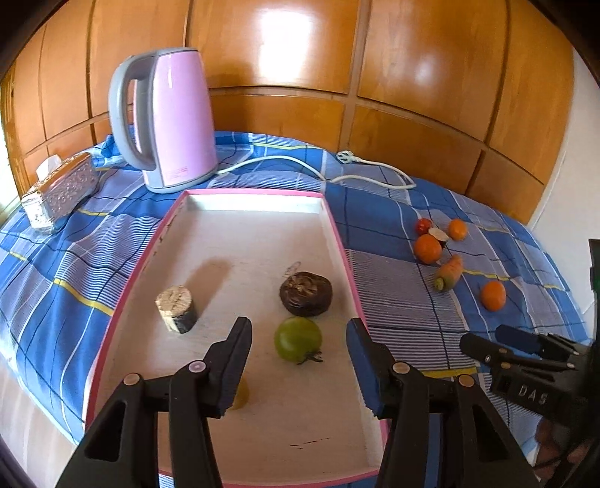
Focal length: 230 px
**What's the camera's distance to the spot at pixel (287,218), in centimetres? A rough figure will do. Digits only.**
28

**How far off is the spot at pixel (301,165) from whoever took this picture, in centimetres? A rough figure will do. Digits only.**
44

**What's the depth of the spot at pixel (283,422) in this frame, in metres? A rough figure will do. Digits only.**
0.12

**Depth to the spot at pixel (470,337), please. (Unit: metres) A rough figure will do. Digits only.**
0.14

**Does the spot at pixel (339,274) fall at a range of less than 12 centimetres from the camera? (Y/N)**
N.

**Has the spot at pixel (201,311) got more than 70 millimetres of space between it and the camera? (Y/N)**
Y.

